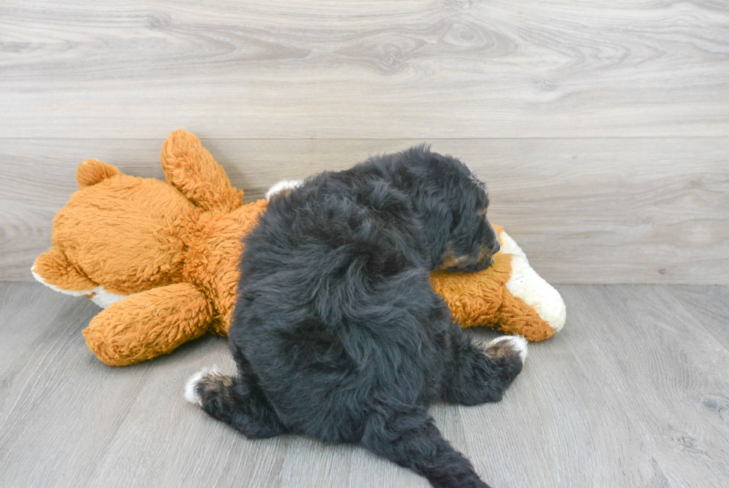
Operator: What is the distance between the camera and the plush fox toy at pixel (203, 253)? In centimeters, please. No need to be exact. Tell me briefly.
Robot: The plush fox toy at pixel (203, 253) appears at a camera distance of 67 centimeters.
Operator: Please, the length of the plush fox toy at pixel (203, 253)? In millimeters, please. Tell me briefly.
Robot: The longest measurement of the plush fox toy at pixel (203, 253) is around 500 millimeters.
